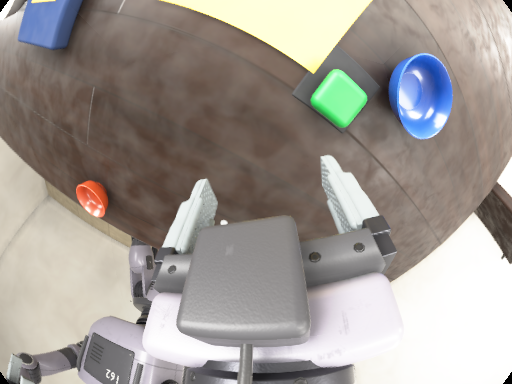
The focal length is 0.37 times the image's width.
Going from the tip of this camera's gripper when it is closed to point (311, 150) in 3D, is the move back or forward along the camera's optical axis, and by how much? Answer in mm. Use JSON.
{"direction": "forward", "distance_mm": 38}

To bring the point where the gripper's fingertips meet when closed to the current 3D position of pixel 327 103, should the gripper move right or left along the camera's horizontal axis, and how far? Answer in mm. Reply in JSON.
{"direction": "right", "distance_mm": 53}

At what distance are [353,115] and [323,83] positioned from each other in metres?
0.04

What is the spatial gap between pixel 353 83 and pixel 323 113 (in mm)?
40

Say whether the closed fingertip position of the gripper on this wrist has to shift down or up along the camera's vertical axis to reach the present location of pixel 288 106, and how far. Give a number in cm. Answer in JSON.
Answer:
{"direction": "up", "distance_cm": 7.4}

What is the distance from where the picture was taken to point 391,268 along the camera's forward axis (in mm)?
369

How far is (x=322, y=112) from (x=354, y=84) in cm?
4.0

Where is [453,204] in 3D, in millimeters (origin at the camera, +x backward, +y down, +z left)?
(-240, 26, -418)

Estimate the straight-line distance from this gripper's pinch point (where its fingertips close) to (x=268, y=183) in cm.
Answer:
6.5

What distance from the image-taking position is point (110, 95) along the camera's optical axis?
15.1cm

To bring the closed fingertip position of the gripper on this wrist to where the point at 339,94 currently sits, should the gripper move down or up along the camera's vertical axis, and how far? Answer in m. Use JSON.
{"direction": "up", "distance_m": 0.074}

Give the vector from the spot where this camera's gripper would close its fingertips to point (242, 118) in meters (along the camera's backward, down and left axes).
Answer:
(-0.019, -0.063, 0.021)

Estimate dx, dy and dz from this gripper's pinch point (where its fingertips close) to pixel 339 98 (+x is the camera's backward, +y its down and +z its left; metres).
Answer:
(0.021, -0.071, -0.063)

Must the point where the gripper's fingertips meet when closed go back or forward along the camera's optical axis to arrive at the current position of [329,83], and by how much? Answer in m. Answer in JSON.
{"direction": "back", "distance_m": 0.026}

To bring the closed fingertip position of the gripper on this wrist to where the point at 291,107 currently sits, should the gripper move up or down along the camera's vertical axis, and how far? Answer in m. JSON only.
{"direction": "up", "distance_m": 0.073}

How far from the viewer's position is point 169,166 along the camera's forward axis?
21.0 cm

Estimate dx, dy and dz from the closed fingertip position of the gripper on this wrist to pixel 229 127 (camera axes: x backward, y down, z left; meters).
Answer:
(-0.025, -0.056, 0.035)

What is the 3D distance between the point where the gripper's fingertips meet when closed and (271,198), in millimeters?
81

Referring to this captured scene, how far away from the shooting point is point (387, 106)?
157 mm

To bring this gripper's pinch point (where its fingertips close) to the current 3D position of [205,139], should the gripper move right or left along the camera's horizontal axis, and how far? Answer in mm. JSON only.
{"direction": "left", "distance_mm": 62}
